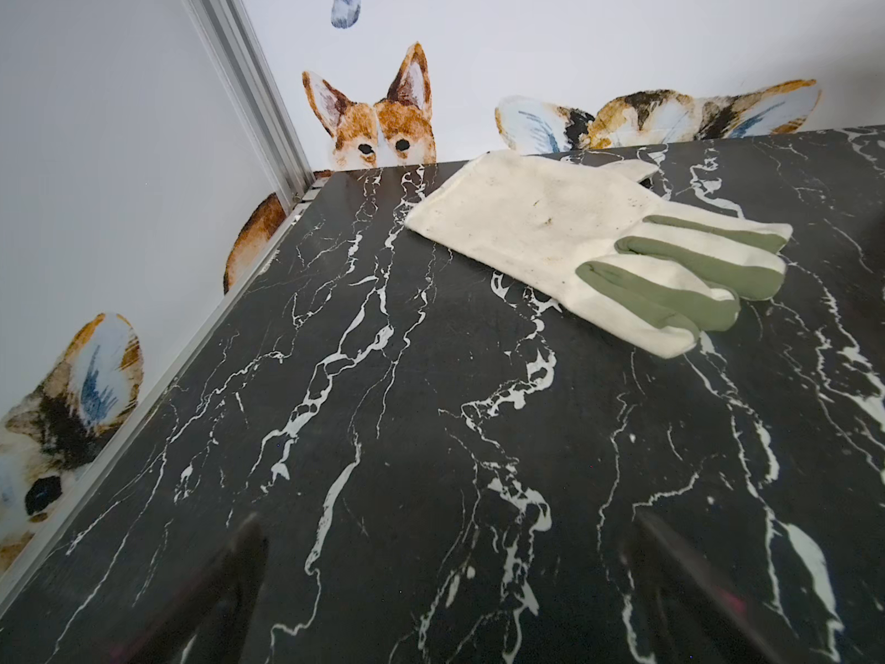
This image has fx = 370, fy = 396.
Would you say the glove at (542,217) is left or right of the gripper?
Right

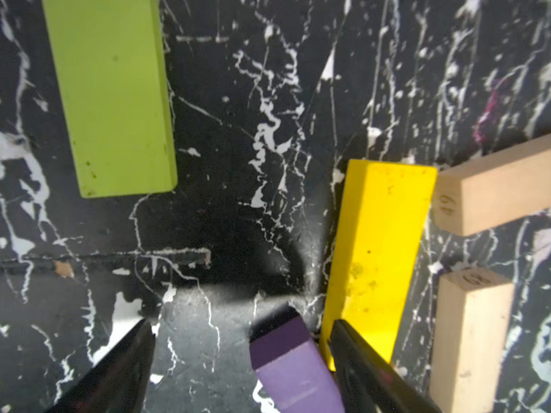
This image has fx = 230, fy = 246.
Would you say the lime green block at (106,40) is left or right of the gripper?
Left

